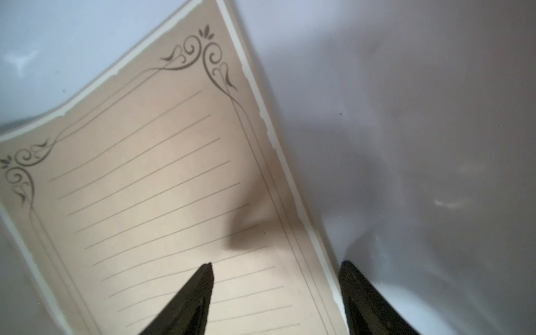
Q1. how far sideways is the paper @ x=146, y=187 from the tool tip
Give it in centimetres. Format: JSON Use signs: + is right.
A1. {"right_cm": -7.5}

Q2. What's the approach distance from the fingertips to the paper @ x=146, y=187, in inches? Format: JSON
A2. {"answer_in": 1.2}

